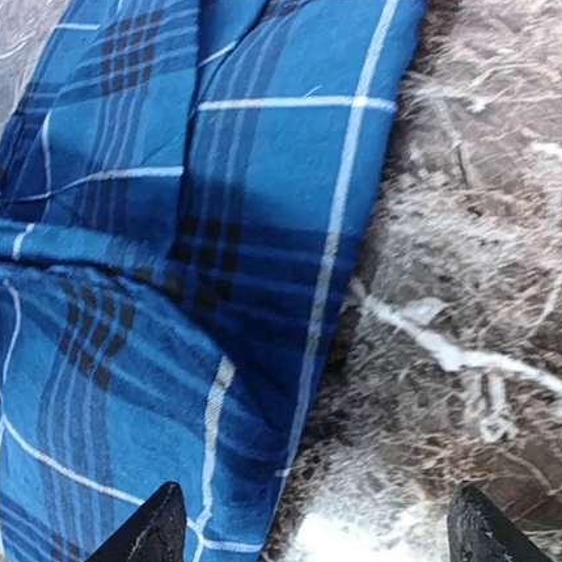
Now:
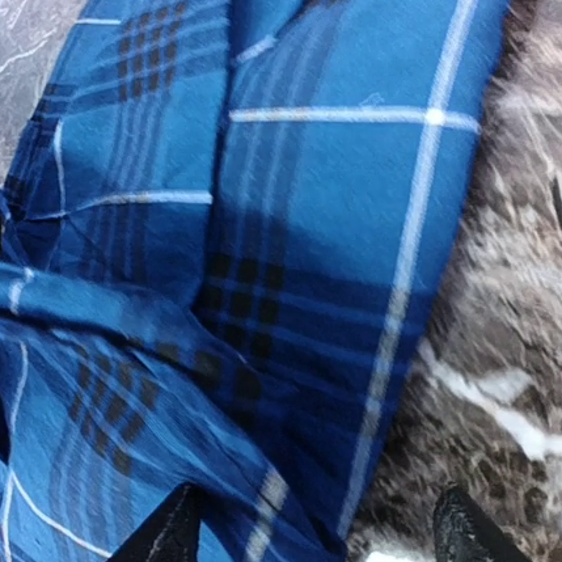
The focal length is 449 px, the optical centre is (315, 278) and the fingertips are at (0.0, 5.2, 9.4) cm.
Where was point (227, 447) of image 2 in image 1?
[189, 344]
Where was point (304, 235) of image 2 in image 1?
[257, 197]
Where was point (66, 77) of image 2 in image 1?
[48, 77]
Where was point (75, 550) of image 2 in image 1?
[59, 482]
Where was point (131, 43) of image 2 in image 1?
[113, 46]
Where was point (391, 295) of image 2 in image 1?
[326, 238]
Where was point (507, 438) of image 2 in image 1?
[427, 355]
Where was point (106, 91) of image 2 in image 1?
[90, 86]
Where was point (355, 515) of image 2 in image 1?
[305, 426]
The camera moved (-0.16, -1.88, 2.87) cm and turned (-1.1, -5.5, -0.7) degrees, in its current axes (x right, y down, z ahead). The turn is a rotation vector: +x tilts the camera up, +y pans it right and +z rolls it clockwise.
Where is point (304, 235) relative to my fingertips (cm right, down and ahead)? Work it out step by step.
Match in image 1: (257, 197)
Lens distortion: small
With the camera's turn undone = (257, 197) rotated by (1.1, 5.5, 0.7) degrees = (301, 188)
Parallax in y = 188 - 235 = -47 px
Pixels from centre = 188 - 278 = -90 px
Depth = (focal length * move down - pixels from centre * move ahead) / parallax = (449 * (-1.88) - (-90) * 2.87) / (-47) = (-844.12 - (-258.3)) / (-47) = -585.82 / (-47) = 12.5 cm
Right of the camera = (x - centre x) * depth / focal length = (304 - 315) * 12.5 / 449 = -0.3 cm
Down from the camera = (y - centre y) * depth / focal length = (235 - 278) * 12.5 / 449 = -1.2 cm
From the fingertips = (right, down, depth) - fingertips = (-0.3, -1.2, 12.5) - (0.0, 5.2, 9.4) = (-0.3, -6.4, 3.1) cm
Between the fingers? no
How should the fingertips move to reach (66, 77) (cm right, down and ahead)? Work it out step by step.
Match in image 1: (48, 77)
Lens distortion: too large to triangulate
Estimated depth ~ 21.1 cm
Right of the camera ~ -14.2 cm
Down from the camera ~ -11.4 cm
From the fingertips = (right, down, depth) - fingertips = (-14.2, -11.4, 21.1) - (0.0, 5.2, 9.4) = (-14.2, -16.6, 11.7) cm
Between the fingers? no
